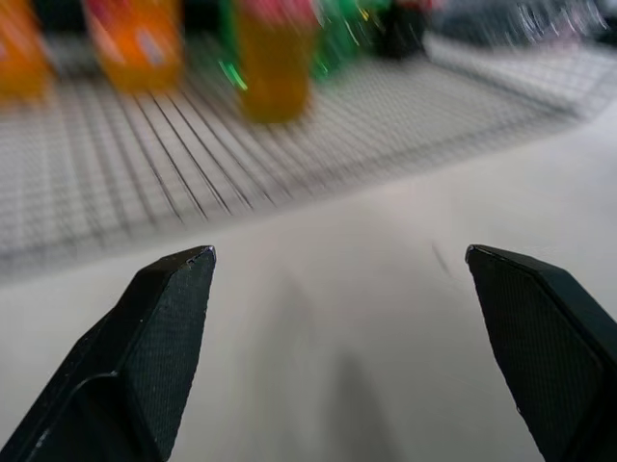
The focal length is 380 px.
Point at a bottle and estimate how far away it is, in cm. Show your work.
Pixel: (136, 33)
Endpoints: (95, 46), (182, 46)
Apparent size = 182 - 95 = 87 px
True size ~ 6.1 cm
Distance from the camera = focal length * true size / apparent size = 380 * 6.1 / 87 = 26.6 cm
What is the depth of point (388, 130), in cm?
28.9
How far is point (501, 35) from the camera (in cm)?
50.2
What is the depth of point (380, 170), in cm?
24.1
